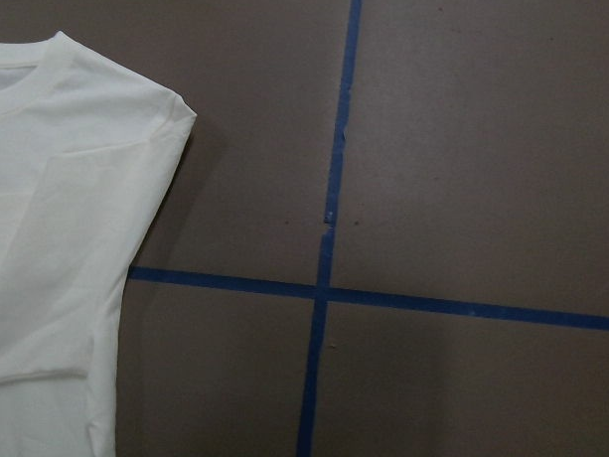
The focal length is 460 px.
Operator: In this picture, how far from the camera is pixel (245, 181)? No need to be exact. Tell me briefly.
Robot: Depth: 15 in.
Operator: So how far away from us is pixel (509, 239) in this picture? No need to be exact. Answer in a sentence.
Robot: I'd estimate 14 in.
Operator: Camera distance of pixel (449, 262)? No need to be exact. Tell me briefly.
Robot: Estimated at 14 in.
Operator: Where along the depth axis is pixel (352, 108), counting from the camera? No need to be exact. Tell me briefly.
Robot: Approximately 15 in.
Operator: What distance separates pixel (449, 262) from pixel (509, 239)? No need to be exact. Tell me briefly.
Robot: 2 in or so.
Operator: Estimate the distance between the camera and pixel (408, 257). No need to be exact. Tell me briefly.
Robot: Depth: 14 in.
